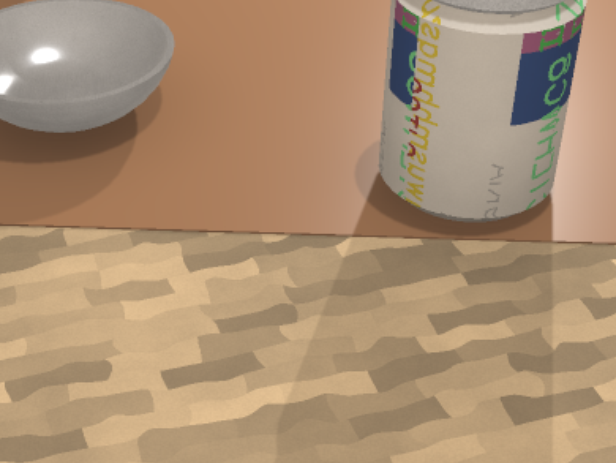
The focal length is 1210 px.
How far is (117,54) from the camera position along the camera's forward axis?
1.751 feet

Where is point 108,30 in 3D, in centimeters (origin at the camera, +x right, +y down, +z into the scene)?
(-8.9, -8.9, 53.7)

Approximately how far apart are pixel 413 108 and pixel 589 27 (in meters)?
0.190

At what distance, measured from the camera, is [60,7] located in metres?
0.536

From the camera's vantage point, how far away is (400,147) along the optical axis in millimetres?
447

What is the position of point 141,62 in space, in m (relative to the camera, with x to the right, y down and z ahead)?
(-0.072, -0.073, 0.525)

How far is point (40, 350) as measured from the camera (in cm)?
39.3

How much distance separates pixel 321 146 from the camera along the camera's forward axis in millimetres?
496

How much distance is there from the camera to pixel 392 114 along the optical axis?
0.446 m

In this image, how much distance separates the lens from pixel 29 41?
1.748 feet

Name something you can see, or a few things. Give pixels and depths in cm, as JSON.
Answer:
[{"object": "jar", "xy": [480, 59], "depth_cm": 40.9}, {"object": "bowl", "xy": [62, 62], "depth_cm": 53.5}]

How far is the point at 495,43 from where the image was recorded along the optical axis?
1.330 ft
